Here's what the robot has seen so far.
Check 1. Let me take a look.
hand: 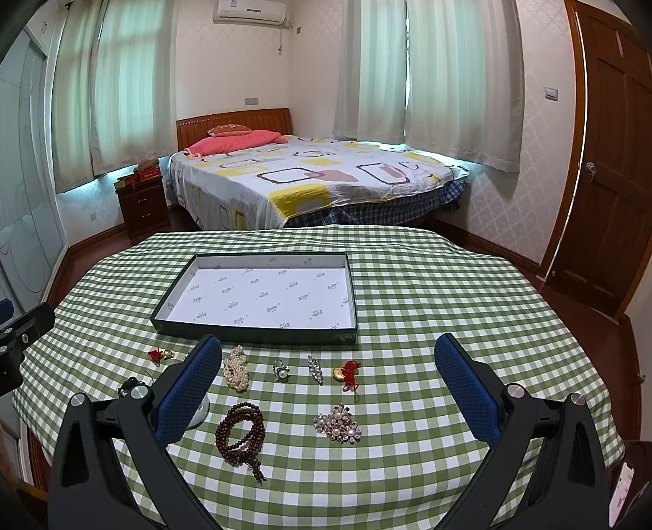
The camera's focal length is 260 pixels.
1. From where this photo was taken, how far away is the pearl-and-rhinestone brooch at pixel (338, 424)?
Looks like 24.8cm.
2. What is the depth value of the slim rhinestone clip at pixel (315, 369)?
31.7cm.
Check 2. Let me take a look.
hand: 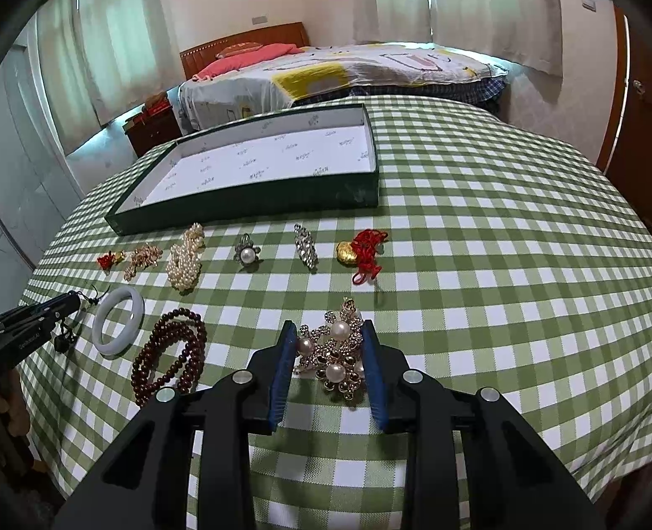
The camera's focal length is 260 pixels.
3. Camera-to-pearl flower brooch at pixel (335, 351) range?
12.6cm or so.
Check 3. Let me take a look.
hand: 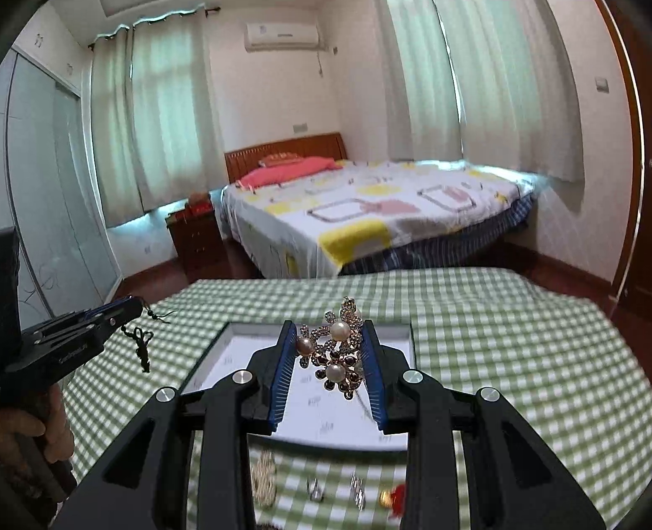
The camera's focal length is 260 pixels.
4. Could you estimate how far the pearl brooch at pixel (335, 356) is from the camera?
Estimated at 12.3cm.
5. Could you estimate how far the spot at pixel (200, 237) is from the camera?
210.3cm, roughly.
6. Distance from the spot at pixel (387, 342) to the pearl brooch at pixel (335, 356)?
Close to 29.7cm.
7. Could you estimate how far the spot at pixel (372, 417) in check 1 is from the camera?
The spot at pixel (372, 417) in check 1 sits about 26.3cm away.
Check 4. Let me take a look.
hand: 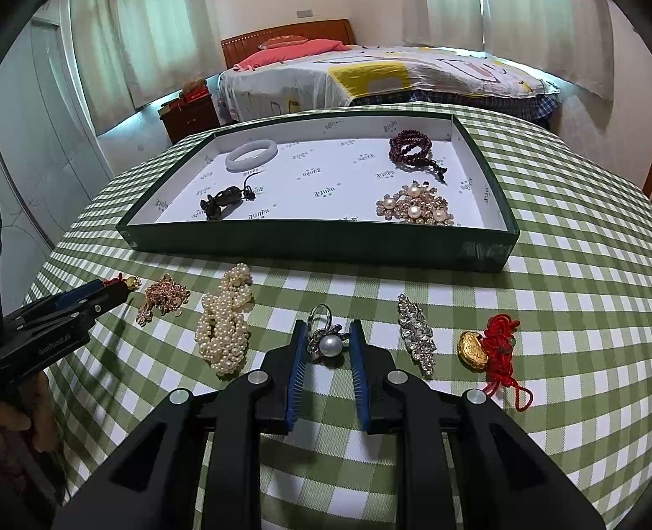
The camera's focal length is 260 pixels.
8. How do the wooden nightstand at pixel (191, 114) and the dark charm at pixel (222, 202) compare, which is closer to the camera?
The dark charm is the nearer one.
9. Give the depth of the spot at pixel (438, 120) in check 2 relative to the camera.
Its depth is about 33.8cm.
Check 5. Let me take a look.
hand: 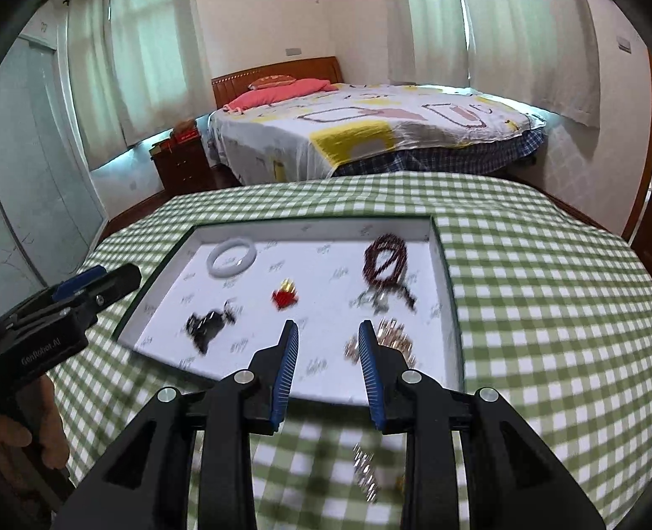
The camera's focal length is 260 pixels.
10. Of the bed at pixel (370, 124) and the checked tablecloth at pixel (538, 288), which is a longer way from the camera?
The bed is deeper.
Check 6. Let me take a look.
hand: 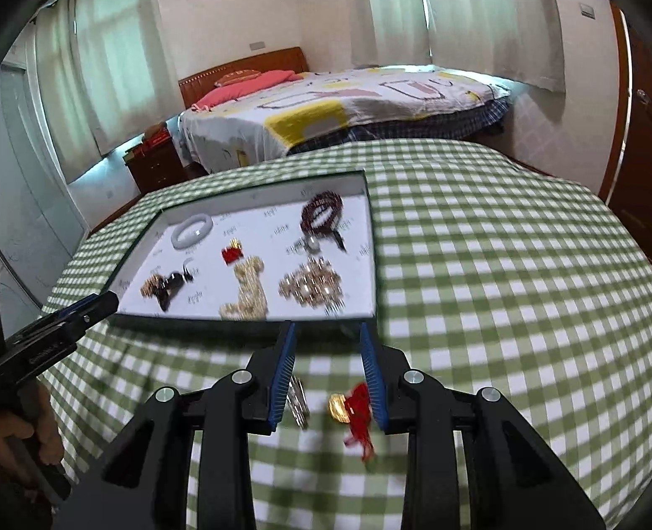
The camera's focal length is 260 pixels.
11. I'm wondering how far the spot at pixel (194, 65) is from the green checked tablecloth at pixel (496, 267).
Looks like 280.1cm.
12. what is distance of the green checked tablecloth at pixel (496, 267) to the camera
Maybe 20.6cm.
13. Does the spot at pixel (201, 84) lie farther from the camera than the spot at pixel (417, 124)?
Yes.
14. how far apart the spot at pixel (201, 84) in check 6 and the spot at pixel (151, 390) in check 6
It comes to 263.8cm.
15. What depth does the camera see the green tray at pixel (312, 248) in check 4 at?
Its depth is about 15.7cm.
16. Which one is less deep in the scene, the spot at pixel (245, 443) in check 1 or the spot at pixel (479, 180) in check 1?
The spot at pixel (245, 443) in check 1 sits closer.
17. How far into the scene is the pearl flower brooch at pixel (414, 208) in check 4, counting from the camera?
Its depth is about 17.3cm.
